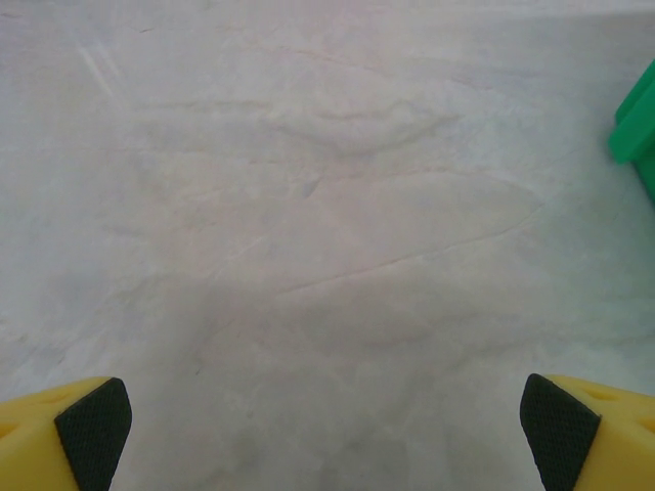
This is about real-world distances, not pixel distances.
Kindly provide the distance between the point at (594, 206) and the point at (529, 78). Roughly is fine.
Roughly 8 cm.

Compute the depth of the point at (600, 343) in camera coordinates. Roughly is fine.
About 14 cm.

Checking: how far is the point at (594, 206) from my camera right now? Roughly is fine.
The point at (594, 206) sits about 17 cm away.

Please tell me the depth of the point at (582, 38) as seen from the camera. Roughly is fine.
Depth: 22 cm.

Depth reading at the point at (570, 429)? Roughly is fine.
8 cm or so.

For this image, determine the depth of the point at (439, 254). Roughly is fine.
Maybe 16 cm.

